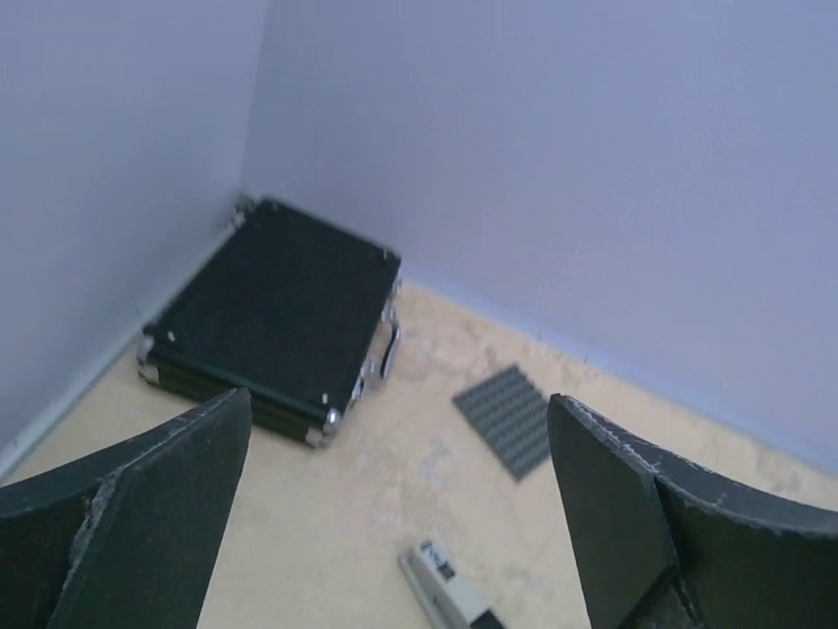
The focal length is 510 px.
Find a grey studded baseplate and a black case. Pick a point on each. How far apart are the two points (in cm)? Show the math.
Grey studded baseplate: pixel (504, 406), depth ≈ 65.9 cm
Black case: pixel (283, 311), depth ≈ 55.8 cm
Difference across the image ≈ 28.4 cm
Depth difference = 65.9 − 55.8 = 10.1 cm
Straight-line distance = √(difference across the image² + depth difference²) = √(28.4² + 10.1²) = 30.1 cm
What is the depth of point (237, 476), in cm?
13.6
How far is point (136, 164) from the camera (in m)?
0.468
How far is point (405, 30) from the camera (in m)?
0.570
